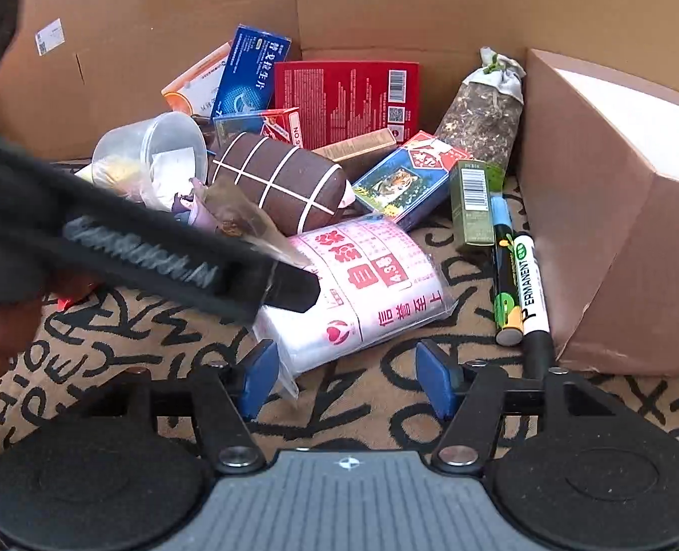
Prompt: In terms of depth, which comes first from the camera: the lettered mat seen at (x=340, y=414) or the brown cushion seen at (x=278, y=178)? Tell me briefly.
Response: The lettered mat is the nearer one.

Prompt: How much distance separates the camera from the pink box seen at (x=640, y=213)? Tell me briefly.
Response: It's roughly 4.0 in from the lens.

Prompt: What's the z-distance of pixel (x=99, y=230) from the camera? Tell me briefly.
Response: Roughly 2.4 in.

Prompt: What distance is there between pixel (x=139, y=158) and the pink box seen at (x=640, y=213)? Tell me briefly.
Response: Estimated: 13.2 in.

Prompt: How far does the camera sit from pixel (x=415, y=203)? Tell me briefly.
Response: Somewhere near 10.4 in.

